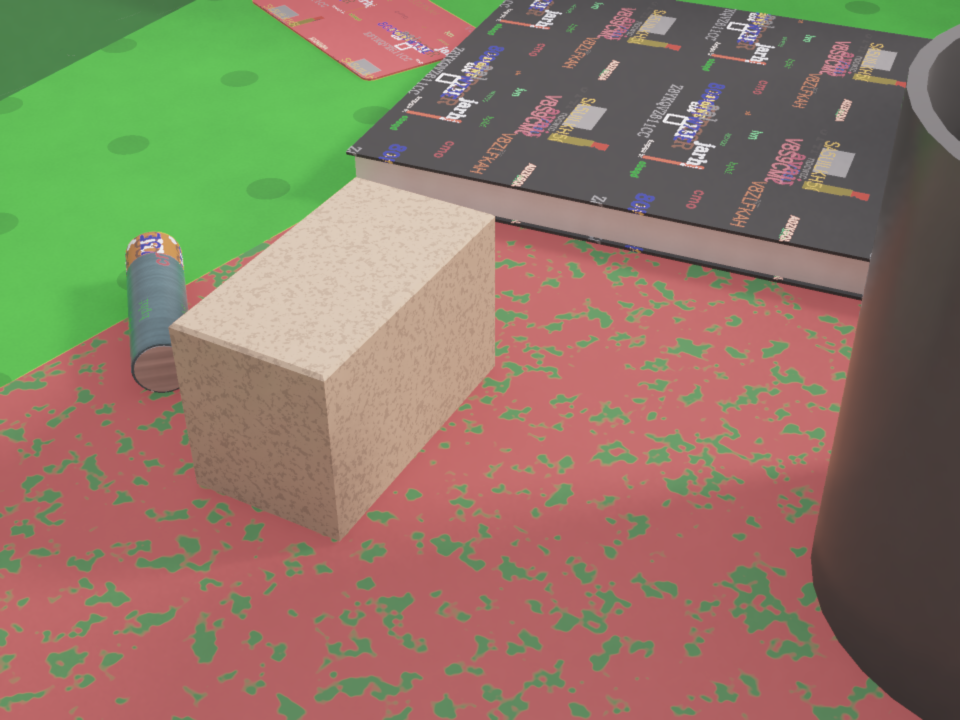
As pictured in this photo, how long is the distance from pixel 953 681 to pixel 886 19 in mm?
319

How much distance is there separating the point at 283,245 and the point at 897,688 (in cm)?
14.8

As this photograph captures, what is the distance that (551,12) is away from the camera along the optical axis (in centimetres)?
45.3

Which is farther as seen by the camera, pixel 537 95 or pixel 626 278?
pixel 537 95

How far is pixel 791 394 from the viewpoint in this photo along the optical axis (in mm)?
306

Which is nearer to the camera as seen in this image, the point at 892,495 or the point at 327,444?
the point at 892,495

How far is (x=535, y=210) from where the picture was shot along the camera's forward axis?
14.24 inches

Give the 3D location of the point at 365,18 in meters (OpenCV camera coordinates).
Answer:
(-0.042, -0.124, 0.481)

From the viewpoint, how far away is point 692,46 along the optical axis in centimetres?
43.0

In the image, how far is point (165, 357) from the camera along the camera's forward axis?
301mm

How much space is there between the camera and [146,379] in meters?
0.30

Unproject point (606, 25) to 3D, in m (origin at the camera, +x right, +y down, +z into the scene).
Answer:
(0.042, -0.112, 0.444)

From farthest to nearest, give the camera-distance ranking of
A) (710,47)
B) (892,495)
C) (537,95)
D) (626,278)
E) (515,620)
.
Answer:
(710,47) > (537,95) > (626,278) > (515,620) > (892,495)

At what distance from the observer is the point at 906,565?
22.1 centimetres

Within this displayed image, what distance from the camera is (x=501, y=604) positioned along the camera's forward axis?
255 mm

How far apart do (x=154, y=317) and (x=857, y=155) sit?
198 mm

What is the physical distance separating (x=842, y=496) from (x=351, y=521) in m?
0.10
